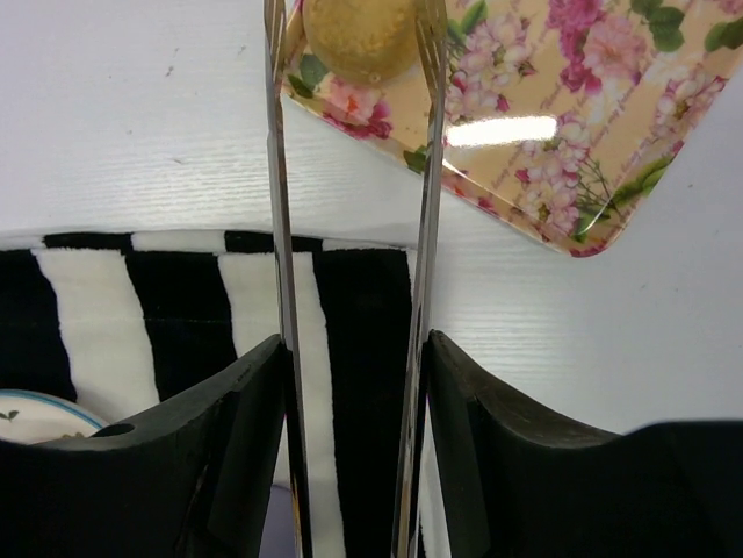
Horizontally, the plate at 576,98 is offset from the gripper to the right.
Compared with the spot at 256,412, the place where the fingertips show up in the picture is higher.
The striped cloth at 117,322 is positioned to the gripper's left.
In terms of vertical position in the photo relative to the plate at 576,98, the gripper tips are further down.
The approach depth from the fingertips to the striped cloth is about 3.4 inches.
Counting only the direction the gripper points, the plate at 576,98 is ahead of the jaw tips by 5.9 inches.
